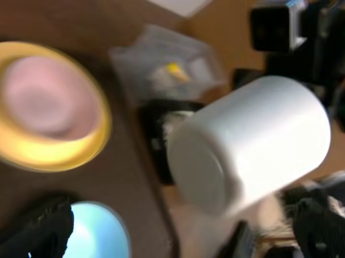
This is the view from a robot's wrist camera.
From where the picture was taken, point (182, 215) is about 19 in away.
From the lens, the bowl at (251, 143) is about 5 in away.
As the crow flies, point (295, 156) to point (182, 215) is 15 in.
